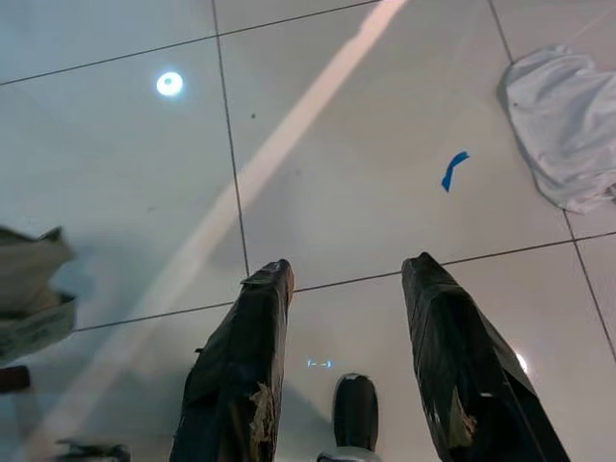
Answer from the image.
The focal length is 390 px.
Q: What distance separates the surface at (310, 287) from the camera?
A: ~27.7 inches
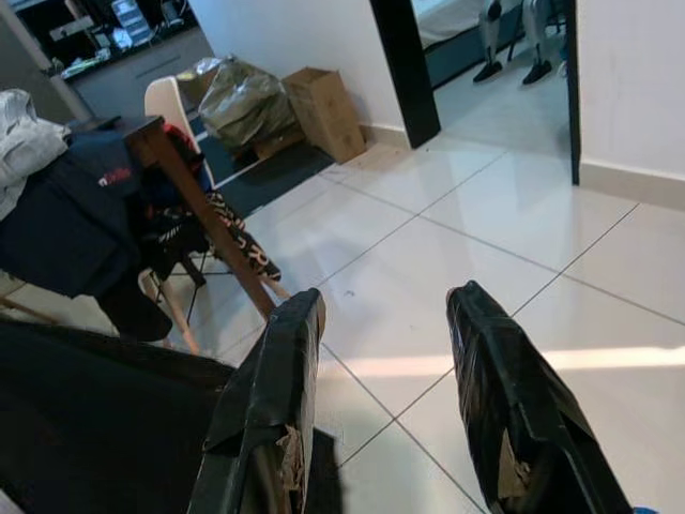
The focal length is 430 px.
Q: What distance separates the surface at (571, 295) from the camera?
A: ~40.2 inches
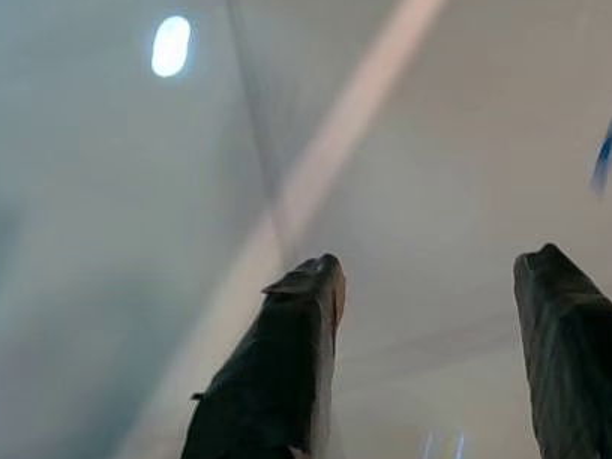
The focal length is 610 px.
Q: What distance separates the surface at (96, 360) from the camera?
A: ~32.7 inches
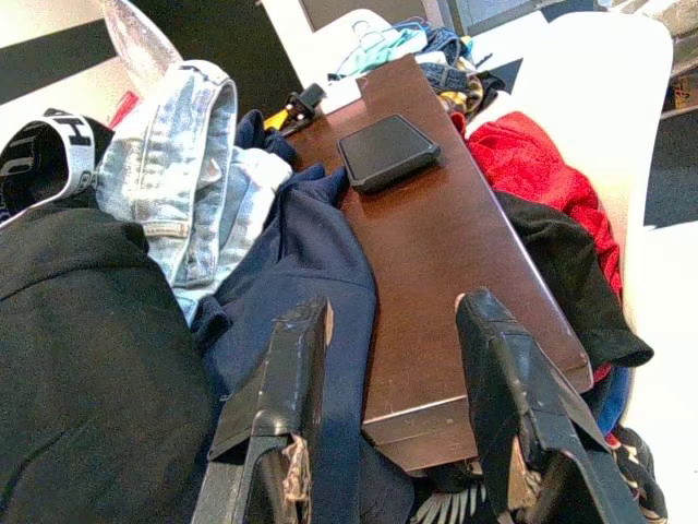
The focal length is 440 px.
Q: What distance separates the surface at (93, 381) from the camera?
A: ~6.5 inches
